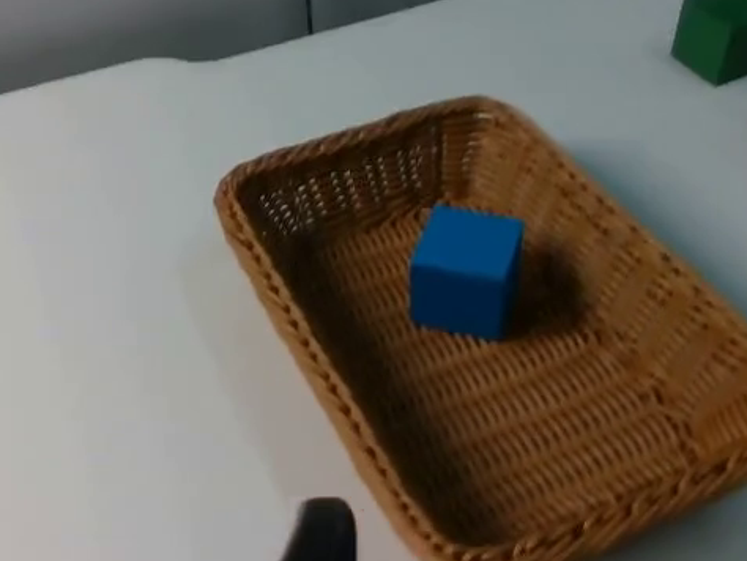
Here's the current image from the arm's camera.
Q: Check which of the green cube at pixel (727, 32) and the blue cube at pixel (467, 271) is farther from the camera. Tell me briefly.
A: The green cube.
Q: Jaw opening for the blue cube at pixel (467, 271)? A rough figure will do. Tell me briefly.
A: I'd estimate 2 inches.
